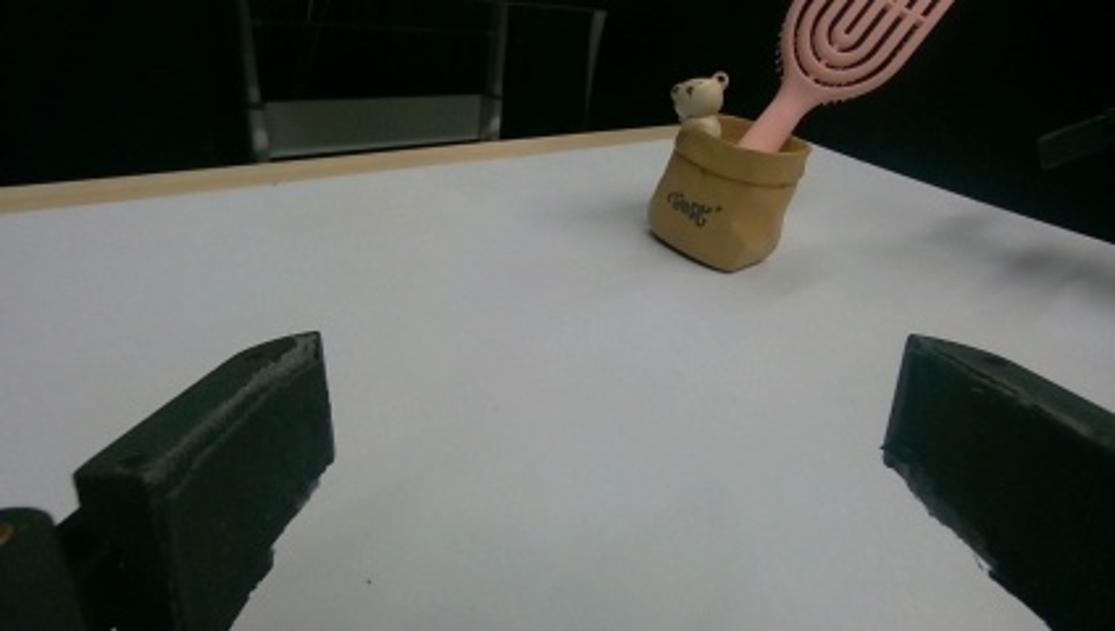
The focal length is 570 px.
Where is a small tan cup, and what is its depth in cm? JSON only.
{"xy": [727, 185], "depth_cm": 32.7}
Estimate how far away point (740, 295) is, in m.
0.337
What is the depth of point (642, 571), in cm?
17.4
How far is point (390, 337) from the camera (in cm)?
25.4
